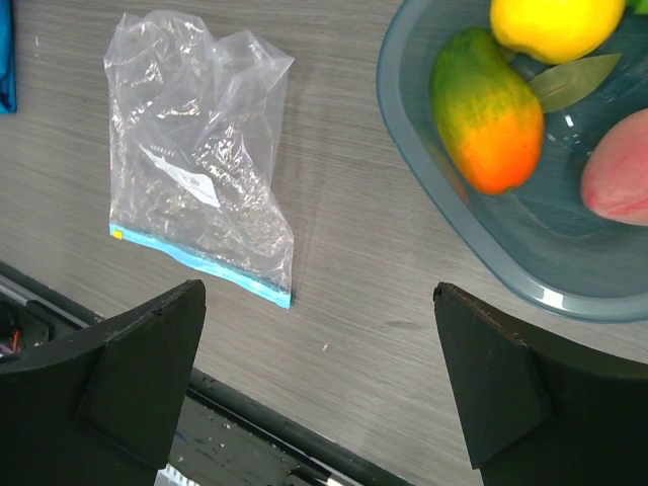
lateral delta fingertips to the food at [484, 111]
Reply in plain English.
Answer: 4.2 in right.
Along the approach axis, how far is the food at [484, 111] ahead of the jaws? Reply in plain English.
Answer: Close to 5.9 in.
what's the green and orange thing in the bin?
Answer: a papaya or mango, maybe fake
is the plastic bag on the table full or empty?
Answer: looks empty
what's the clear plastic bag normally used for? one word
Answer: storage
